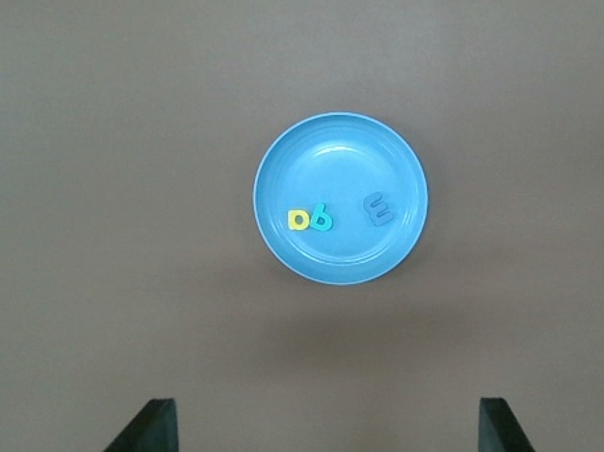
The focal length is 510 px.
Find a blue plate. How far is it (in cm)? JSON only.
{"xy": [339, 193], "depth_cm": 59.9}
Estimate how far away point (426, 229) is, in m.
0.612
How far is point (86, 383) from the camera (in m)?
0.641
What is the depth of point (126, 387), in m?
0.642
